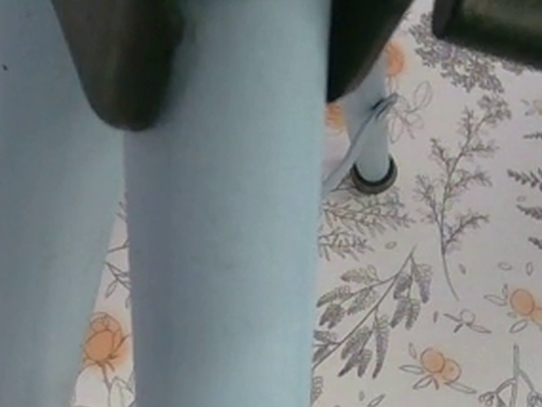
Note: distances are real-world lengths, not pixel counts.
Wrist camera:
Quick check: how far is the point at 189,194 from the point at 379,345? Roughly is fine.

29 cm

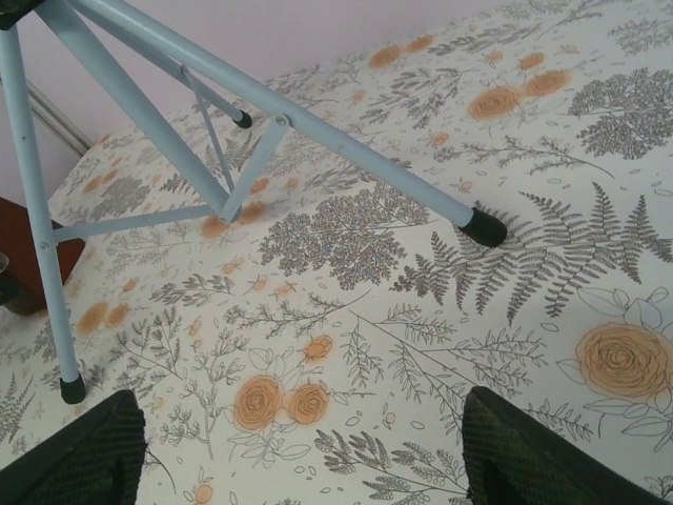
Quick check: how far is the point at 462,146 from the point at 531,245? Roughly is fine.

12 cm

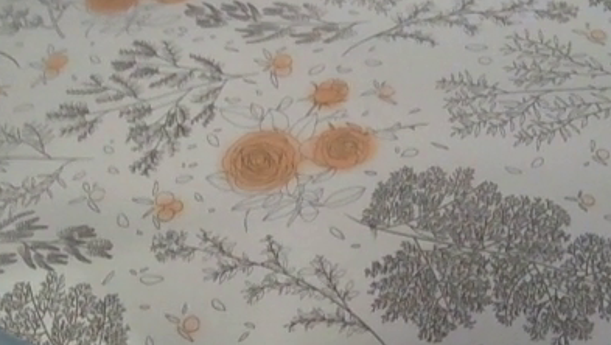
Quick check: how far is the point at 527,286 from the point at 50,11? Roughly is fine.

34 cm

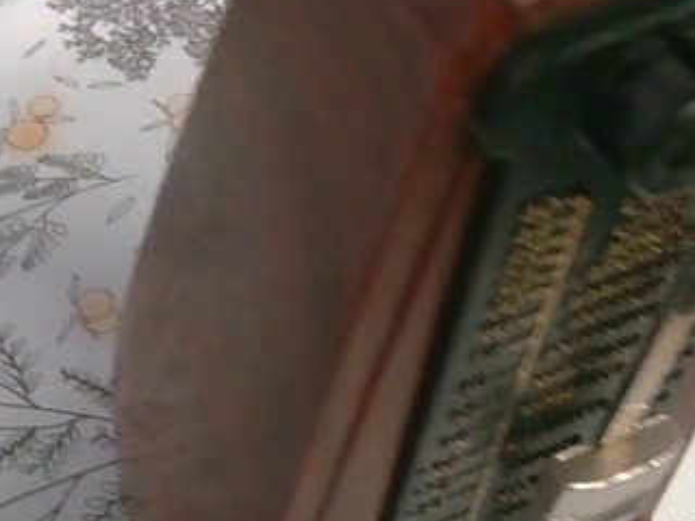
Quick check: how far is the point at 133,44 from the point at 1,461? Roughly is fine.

13 cm

